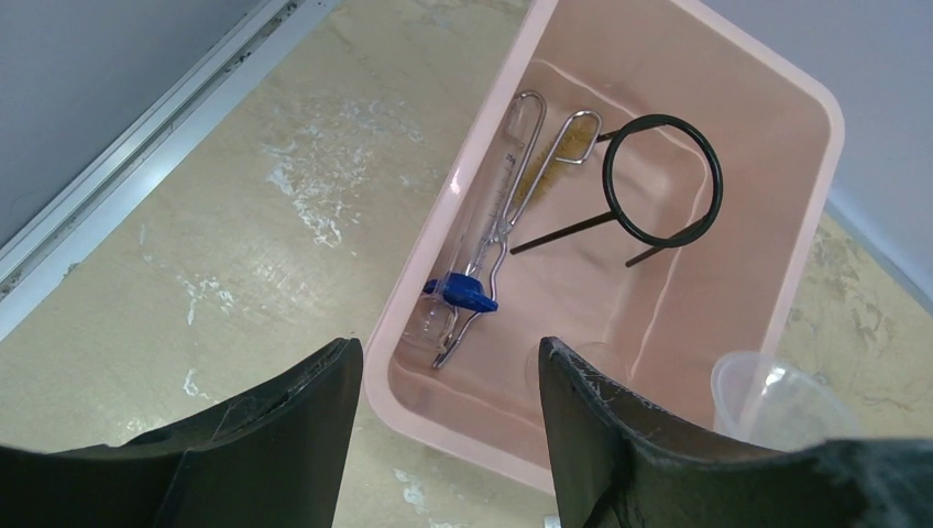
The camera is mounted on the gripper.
Compared with the fingertips, the stem at pixel (660,182) sits off to the side by 17.7cm right.
Looking down the gripper's axis, the fingertips are behind the stem at pixel (660,182) by 26.4cm.
